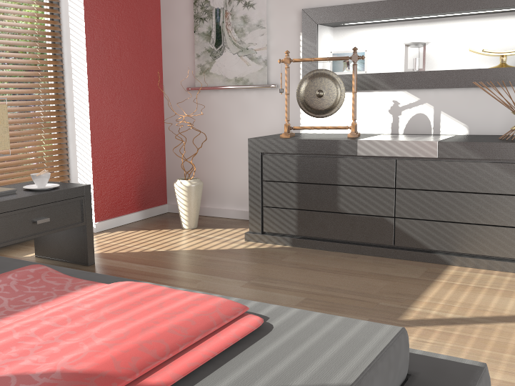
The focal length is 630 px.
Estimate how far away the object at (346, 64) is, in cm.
394.8
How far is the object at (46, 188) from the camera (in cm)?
316.4
